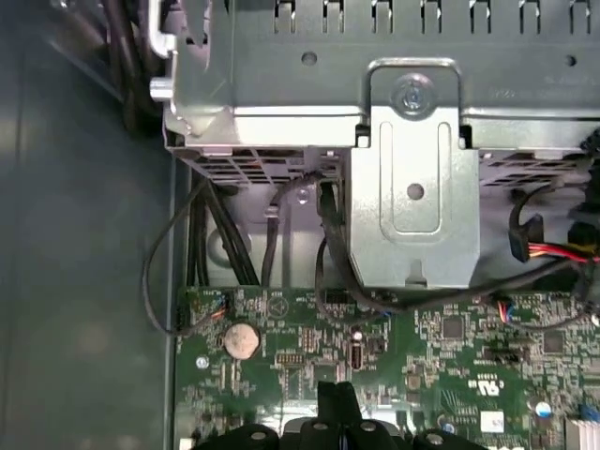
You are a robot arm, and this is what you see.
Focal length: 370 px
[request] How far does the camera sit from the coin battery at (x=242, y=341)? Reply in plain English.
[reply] Roughly 21.2 cm from the viewpoint.
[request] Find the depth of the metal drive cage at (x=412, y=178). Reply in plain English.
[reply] 13.8 cm.
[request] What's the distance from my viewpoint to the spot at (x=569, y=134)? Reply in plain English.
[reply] Estimated at 14.0 cm.
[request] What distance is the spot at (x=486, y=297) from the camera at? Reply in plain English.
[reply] It's about 21.5 cm away.
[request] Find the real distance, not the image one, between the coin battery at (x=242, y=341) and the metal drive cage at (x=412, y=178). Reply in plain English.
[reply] Straight line: 13.4 cm.
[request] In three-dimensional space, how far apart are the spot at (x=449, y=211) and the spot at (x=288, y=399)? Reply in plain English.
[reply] roughly 14.5 cm
